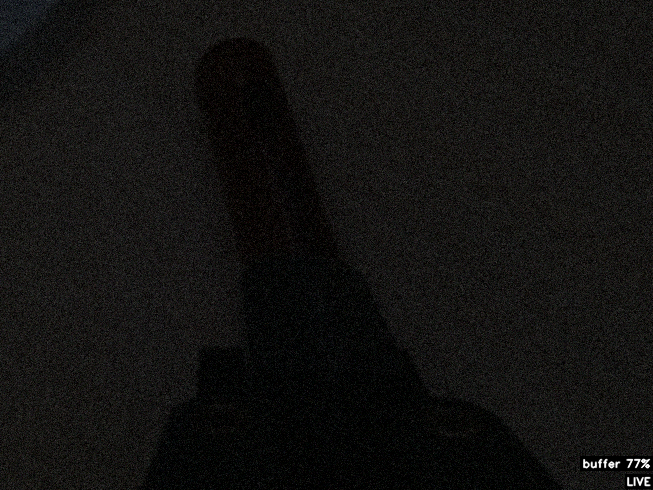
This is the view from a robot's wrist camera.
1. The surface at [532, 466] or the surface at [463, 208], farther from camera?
The surface at [463, 208]
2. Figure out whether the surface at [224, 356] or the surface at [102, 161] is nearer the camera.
The surface at [224, 356]
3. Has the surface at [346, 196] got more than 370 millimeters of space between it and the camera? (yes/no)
No
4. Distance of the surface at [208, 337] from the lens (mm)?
130 millimeters
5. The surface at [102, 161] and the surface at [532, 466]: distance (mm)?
109 millimeters
